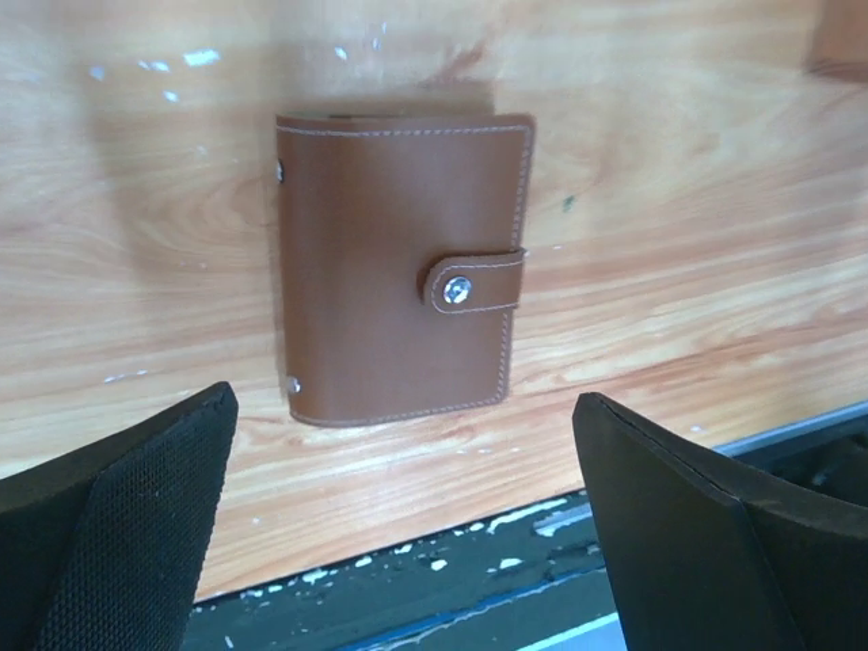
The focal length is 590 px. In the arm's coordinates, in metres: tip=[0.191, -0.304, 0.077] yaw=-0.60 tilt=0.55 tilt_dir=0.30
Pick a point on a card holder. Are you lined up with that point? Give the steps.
Card holder: at (403, 189)
Spot straight below the gripper: (354, 327)
Error right in the picture: about 0.016 m
Error up in the picture: about 0.045 m
Picture right, in the arm's axes = (cos(yaw), sin(yaw)) = (cos(-0.60), sin(-0.60)) = (0.825, -0.565)
Picture up, in the arm's axes = (-sin(yaw), cos(yaw)) = (0.565, 0.825)
Move = error right * picture right + error up * picture up = 0.016 * (0.825, -0.565) + 0.045 * (0.565, 0.825) = (0.039, 0.028) m
Goal = tip + move = (0.191, -0.304) + (0.039, 0.028) = (0.230, -0.276) m
Length of the move = sqrt(0.039^2 + 0.028^2) = 0.048 m
Lined up (within 0.02 m)? 0.048 >= 0.02, so no
